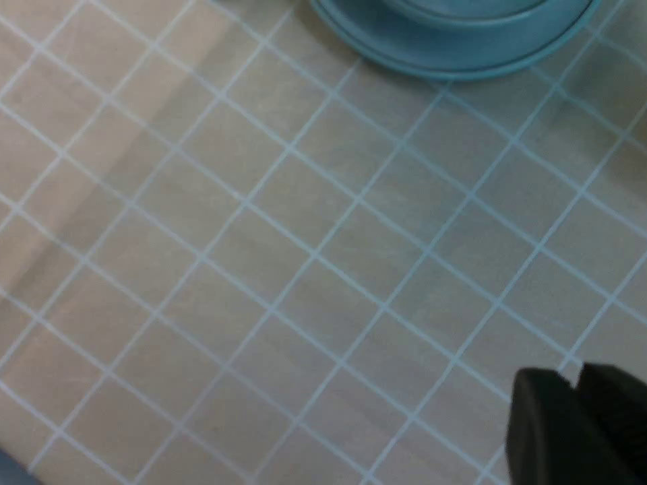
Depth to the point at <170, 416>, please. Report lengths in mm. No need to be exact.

328 mm

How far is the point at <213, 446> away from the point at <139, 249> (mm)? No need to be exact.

113 mm

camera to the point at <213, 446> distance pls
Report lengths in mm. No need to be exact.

326 mm

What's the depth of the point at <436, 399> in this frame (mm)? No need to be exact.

327 mm

